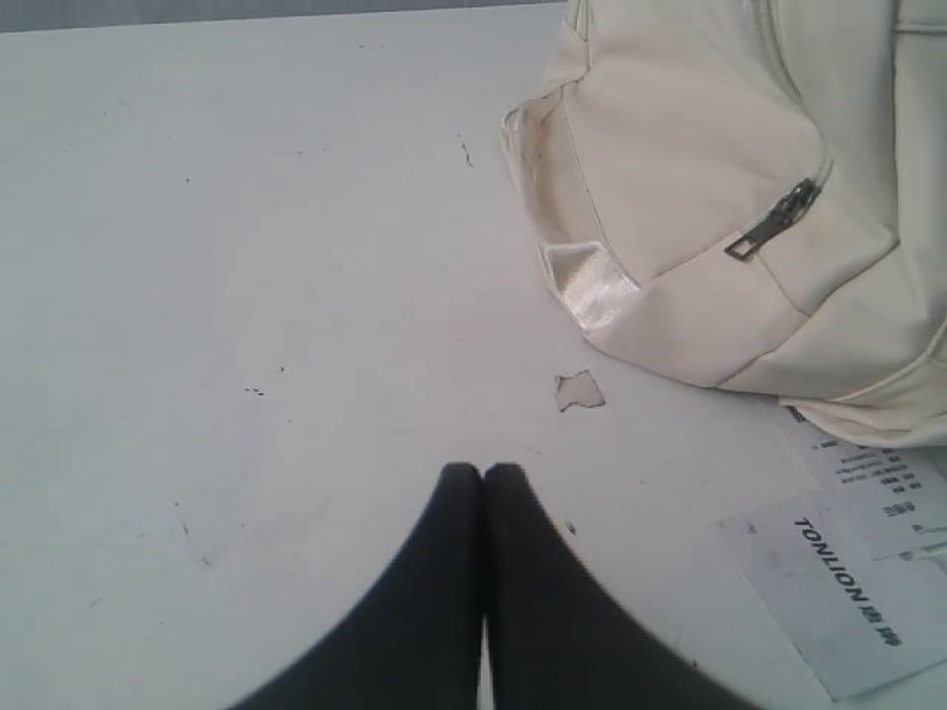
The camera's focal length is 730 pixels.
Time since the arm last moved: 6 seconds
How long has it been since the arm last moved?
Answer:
6 seconds
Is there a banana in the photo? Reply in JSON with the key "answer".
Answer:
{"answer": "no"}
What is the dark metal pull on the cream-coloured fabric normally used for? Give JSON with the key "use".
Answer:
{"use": "opening and closing a zipper"}
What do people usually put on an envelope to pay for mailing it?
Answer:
A postage stamp
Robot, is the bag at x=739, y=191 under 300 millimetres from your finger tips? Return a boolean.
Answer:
true
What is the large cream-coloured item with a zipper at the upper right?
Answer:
It looks like a cream-coloured bag.
